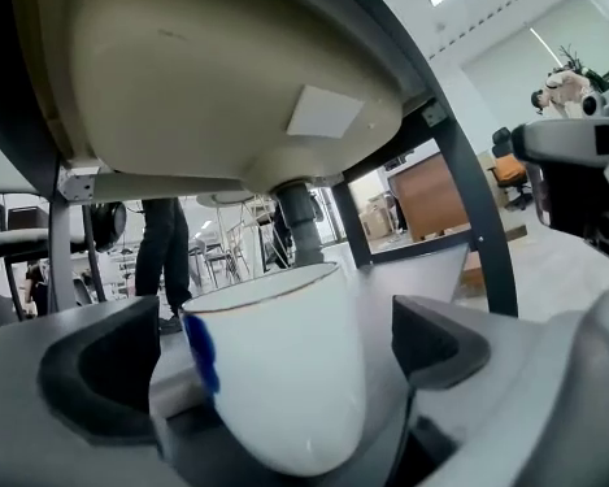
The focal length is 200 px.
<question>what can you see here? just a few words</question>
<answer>cup, gripper fingers, sink basin, drain pipe, frame, people</answer>
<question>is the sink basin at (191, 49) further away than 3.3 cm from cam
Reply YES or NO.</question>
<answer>YES.</answer>
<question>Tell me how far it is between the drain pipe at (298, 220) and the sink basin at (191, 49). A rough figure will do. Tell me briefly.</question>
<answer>~19 cm</answer>
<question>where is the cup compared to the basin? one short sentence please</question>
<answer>the cup is under the basin.</answer>
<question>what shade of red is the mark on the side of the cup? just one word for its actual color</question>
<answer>blue</answer>
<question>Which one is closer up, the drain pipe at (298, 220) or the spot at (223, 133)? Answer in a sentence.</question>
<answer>That would be the spot at (223, 133).</answer>
